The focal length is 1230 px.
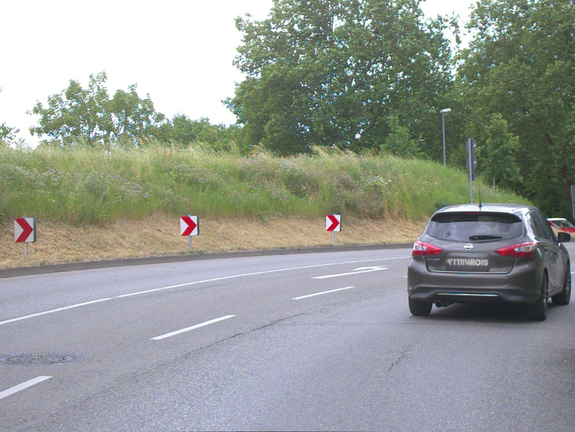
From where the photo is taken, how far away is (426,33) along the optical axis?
71.7 metres

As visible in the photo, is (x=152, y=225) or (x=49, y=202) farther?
(x=152, y=225)

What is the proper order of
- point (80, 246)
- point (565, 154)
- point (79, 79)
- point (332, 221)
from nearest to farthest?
point (80, 246)
point (332, 221)
point (79, 79)
point (565, 154)

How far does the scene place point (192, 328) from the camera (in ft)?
47.6

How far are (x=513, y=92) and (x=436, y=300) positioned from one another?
6582 cm

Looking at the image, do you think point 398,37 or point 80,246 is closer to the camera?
point 80,246

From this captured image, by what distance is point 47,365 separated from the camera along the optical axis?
1111 cm

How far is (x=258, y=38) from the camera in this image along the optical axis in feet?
241

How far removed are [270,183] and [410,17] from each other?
31567 mm

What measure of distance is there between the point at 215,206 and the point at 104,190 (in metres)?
4.56

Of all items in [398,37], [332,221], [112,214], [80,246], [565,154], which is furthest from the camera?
[565,154]

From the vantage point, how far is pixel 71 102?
62.1m

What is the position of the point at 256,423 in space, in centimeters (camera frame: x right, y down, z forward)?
(-22, 143, 855)

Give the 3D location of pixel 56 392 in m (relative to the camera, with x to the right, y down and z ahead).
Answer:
(-1.82, 1.37, 9.64)

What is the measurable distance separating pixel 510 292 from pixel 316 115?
5626 cm

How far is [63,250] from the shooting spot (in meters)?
29.0

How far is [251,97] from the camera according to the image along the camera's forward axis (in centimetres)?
7219

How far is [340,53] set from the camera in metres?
70.3

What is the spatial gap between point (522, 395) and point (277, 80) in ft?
194

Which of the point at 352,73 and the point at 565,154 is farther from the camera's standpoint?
the point at 565,154

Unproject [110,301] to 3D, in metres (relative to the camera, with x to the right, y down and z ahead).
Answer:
(-2.59, 1.24, 18.05)

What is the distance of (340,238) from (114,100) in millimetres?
28371

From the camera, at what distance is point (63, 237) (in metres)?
29.9
